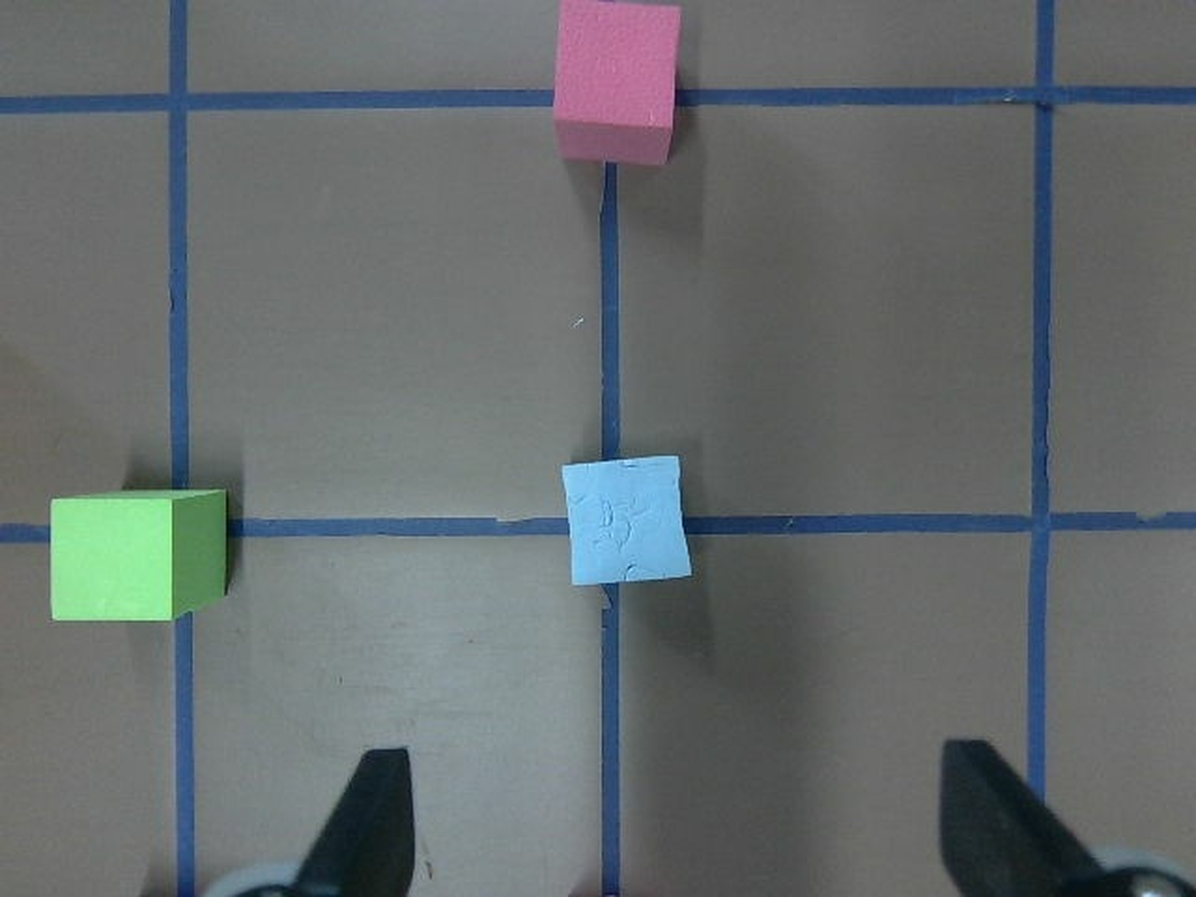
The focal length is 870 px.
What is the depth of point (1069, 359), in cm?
48.4
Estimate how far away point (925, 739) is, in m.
0.487
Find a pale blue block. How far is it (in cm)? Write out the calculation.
Location: (625, 503)
Edges: (621, 460), (632, 581)
Span in the image = √((632 − 621)² + (581 − 460)²) = 121 px
Physical span ≈ 6.0 cm
Distance = focal length × physical span ÷ span in the image = 870 × 6.0 ÷ 121 = 43.1 cm
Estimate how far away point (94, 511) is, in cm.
42.9
